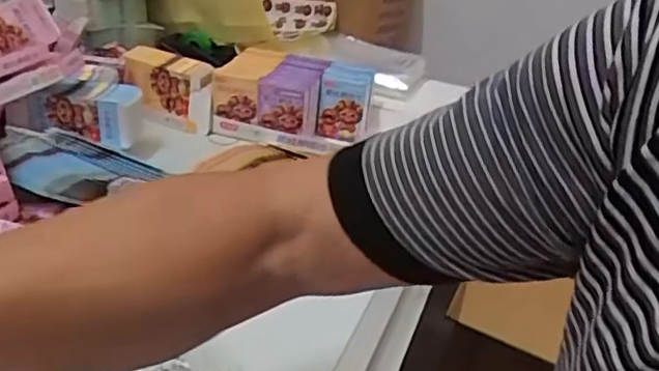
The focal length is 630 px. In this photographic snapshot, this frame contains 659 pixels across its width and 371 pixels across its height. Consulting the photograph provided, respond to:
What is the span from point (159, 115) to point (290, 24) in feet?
1.416

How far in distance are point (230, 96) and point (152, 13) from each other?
367 mm

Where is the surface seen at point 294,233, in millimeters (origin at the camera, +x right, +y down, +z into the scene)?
(-18, 25, 321)

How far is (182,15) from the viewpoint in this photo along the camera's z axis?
3.839 ft

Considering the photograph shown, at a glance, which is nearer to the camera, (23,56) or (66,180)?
(66,180)

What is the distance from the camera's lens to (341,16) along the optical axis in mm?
1206

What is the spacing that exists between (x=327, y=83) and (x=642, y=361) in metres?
0.712

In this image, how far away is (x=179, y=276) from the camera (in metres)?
0.294

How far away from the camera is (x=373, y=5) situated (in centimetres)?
125.6

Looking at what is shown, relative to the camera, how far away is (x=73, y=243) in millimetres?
268

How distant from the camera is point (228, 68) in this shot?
0.919m

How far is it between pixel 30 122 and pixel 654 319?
75.1 centimetres

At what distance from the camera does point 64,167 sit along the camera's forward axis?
2.259 ft

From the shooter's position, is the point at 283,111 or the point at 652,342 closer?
the point at 652,342

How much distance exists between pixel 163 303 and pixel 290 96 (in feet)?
2.000

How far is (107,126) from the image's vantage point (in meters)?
0.807

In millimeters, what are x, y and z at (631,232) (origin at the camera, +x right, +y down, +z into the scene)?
(125, 20, 259)

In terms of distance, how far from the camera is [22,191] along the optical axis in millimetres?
644

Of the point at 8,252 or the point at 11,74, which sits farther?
the point at 11,74

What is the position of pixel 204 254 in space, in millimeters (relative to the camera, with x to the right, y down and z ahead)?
(-60, 33, 299)

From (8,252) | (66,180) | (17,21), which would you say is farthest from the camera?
(17,21)

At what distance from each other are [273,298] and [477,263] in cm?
11.1

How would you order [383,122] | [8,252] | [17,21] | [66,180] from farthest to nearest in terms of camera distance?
[383,122] > [17,21] > [66,180] > [8,252]
